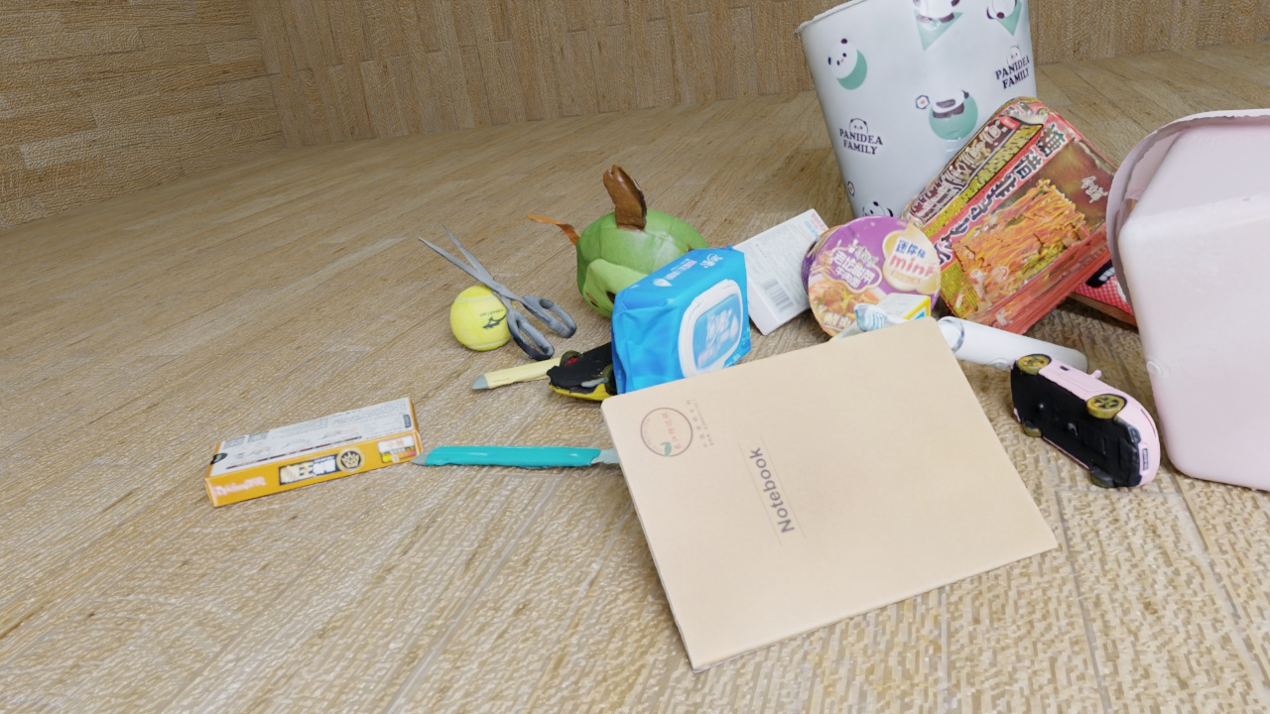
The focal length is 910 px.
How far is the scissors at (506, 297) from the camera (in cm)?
86.8
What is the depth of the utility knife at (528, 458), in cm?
64.6
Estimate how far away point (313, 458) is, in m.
0.69
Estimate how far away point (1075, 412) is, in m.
0.54
